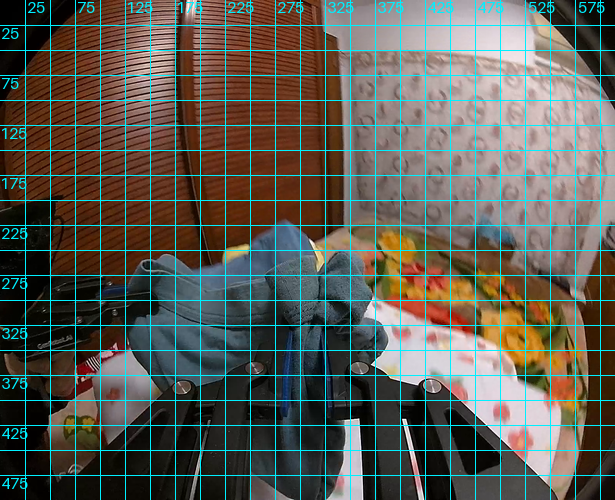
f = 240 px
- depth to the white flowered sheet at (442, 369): 295 millimetres
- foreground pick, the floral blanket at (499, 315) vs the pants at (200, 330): the pants
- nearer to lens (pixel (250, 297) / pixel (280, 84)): pixel (250, 297)
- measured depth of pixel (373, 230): 1258 millimetres
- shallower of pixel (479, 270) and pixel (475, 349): pixel (475, 349)
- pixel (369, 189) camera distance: 2054 millimetres
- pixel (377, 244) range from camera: 1136 millimetres
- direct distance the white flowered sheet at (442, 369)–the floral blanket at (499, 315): 662 millimetres
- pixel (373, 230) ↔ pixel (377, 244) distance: 150 millimetres
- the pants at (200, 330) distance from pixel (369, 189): 2141 millimetres
